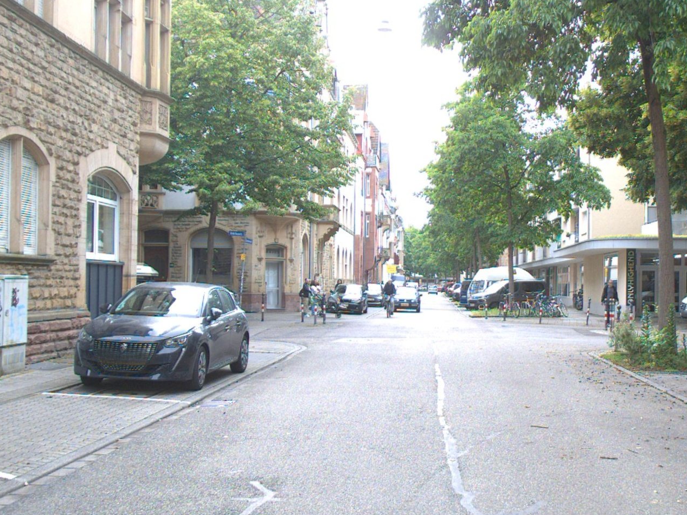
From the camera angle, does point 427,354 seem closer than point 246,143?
Yes

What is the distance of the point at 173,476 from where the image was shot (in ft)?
23.1

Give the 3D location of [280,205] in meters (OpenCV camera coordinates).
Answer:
(-2.51, -2.00, 35.62)

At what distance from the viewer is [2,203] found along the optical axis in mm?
14139

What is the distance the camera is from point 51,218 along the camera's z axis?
15.5 metres

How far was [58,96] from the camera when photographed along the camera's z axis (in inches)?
618

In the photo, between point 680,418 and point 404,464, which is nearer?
point 404,464

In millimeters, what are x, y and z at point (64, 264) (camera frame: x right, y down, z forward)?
(-4921, 132, 15985)

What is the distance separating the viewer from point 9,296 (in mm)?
13080

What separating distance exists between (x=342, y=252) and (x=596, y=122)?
36.4m

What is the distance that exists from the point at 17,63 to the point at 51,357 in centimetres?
459

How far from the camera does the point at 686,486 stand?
639 cm

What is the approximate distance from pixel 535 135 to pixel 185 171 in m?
19.1

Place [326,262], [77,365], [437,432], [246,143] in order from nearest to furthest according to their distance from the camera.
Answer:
1. [437,432]
2. [77,365]
3. [246,143]
4. [326,262]

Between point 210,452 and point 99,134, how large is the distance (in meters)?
10.9

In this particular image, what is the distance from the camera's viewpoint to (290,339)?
24057 millimetres

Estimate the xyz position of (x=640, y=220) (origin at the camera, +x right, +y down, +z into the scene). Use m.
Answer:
(18.11, -2.16, 52.30)

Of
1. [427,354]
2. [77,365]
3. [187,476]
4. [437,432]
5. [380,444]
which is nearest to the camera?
[187,476]

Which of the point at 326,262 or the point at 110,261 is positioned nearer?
the point at 110,261

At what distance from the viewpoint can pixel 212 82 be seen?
29.9 m

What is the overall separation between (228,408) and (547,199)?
32.7m

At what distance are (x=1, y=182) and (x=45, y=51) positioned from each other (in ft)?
8.09

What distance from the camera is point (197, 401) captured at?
38.4 ft
